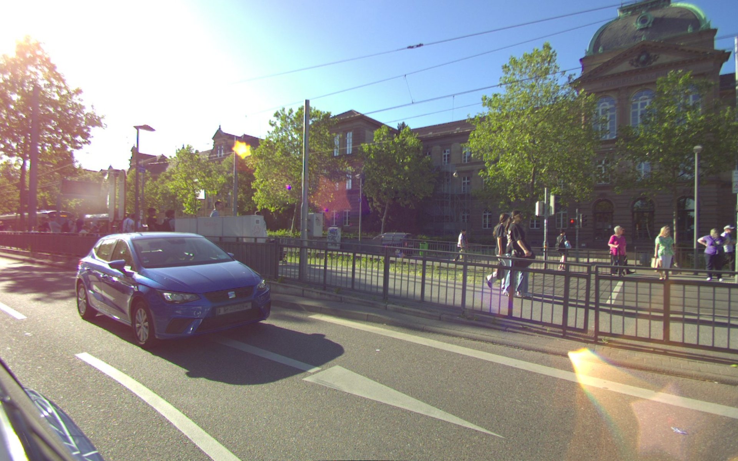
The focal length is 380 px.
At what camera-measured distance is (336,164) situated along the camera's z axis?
42.9 m

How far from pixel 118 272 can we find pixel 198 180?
28640mm

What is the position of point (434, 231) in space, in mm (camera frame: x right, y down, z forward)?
(9862, 242, 53227)

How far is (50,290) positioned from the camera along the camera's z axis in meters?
9.75

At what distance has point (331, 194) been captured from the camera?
4352 cm

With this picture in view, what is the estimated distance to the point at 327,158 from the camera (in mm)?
43756

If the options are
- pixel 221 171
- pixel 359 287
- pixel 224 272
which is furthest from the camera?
pixel 221 171

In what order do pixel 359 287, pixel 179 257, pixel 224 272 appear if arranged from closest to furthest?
pixel 224 272
pixel 179 257
pixel 359 287

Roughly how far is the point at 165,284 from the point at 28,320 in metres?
3.62

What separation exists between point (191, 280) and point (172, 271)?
45 centimetres

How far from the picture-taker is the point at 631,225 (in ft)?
131

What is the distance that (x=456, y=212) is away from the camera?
182 ft

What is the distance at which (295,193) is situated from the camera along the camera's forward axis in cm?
3896

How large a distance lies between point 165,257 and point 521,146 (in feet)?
69.8

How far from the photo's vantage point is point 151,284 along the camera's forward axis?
4991 millimetres

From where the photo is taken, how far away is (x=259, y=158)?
130 feet

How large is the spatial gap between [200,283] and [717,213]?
46.8 meters

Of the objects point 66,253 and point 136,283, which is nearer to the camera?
point 136,283

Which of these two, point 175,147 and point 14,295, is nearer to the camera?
point 14,295

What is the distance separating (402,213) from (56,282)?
37.1 meters

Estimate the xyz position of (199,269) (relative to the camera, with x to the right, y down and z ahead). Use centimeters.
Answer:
(-244, 57, 569)

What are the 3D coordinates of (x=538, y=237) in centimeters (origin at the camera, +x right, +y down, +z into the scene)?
(2221, 106, 4867)

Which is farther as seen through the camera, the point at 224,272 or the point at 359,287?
the point at 359,287
